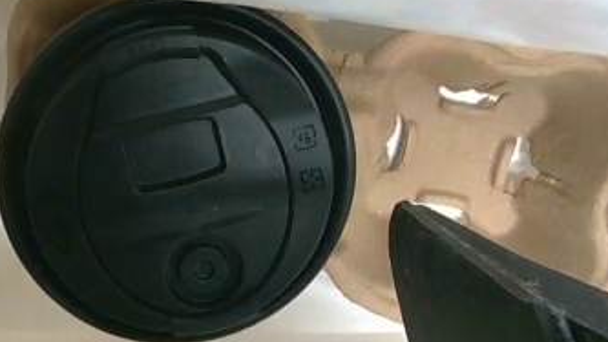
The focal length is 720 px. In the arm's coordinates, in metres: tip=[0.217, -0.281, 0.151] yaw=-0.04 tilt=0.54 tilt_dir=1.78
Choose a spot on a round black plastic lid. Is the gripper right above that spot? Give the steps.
Round black plastic lid: pixel (174, 154)
Where the gripper would land: (182, 214)
Error right in the picture ≈ 0.000 m
Error up in the picture ≈ 0.017 m
Picture right, in the arm's axes = (cos(yaw), sin(yaw)) = (cos(-0.04), sin(-0.04)) = (0.999, -0.040)
Picture up, in the arm's axes = (-sin(yaw), cos(yaw)) = (0.040, 0.999)
Move = error right × picture right + error up × picture up = 0.000 × (0.999, -0.040) + 0.017 × (0.040, 0.999) = (0.001, 0.017) m
Goal = tip + move = (0.217, -0.281) + (0.001, 0.017) = (0.218, -0.264) m
Distance to move = √(0.001² + 0.017²) = 0.017 m
Lined up (within 0.02 m)? 0.017 < 0.02, so yes
